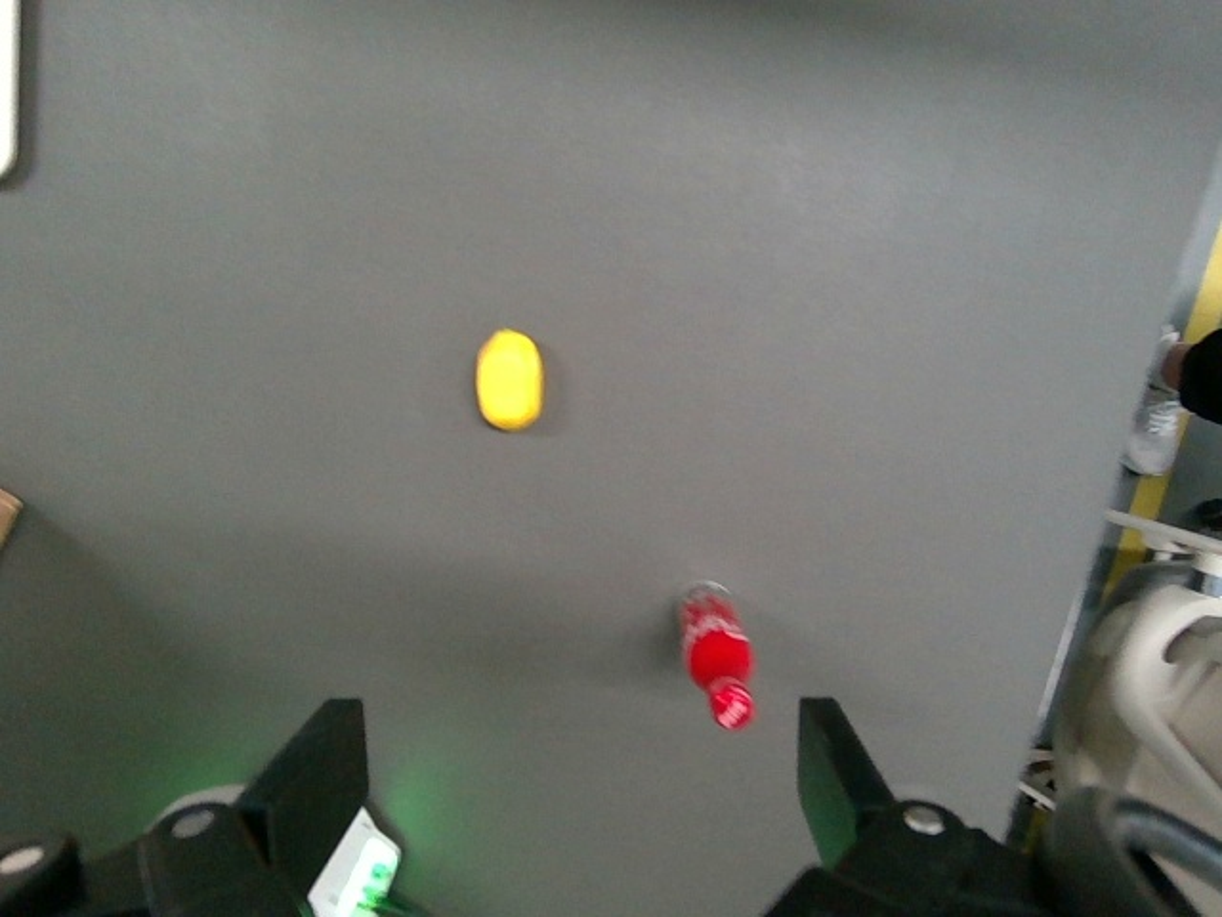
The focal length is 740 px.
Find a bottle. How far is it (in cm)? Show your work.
Location: (715, 640)
Opposite edges: (688, 668), (749, 644)
Apparent size = √((749 - 688)² + (668 - 644)²) = 66 px
Actual size ≈ 5.0 cm
Distance = focal length × actual size / apparent size = 740 × 5.0 / 66 = 56.1 cm
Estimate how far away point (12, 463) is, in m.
0.643
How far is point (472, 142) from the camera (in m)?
0.594
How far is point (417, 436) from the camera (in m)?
0.638
